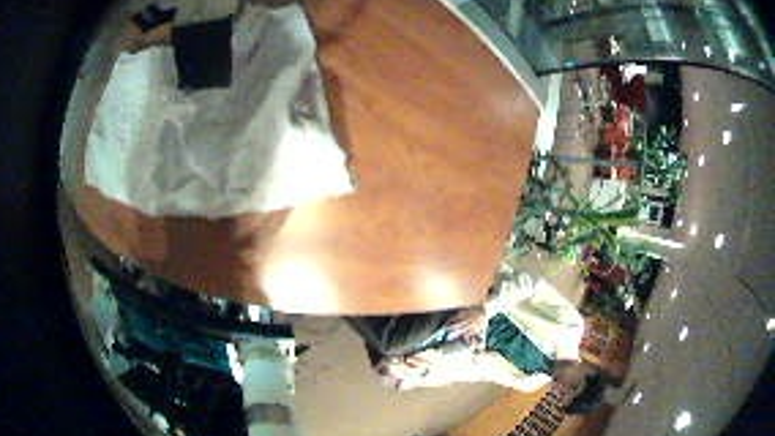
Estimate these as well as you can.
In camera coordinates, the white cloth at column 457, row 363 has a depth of 27.0 inches.
